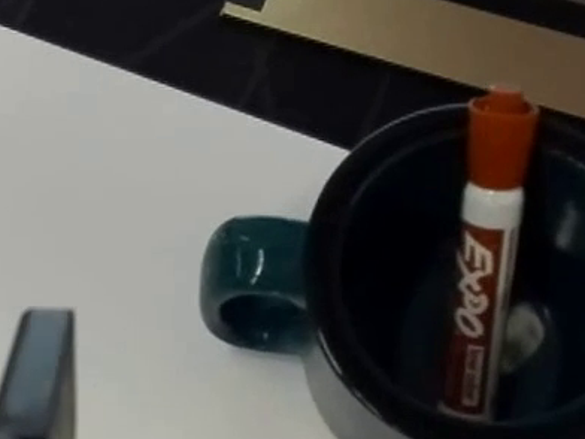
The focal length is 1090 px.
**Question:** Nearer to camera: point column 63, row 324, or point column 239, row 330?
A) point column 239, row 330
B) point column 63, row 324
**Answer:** B

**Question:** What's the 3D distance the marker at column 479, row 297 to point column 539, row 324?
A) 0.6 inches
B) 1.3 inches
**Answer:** B

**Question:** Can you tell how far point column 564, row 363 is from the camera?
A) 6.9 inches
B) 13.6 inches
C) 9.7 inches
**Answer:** B

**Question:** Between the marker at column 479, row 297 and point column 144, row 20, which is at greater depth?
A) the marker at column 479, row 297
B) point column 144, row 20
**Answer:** B

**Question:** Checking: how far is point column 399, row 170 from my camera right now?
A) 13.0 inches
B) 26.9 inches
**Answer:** A

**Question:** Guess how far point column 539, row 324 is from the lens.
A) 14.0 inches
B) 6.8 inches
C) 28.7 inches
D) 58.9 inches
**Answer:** A

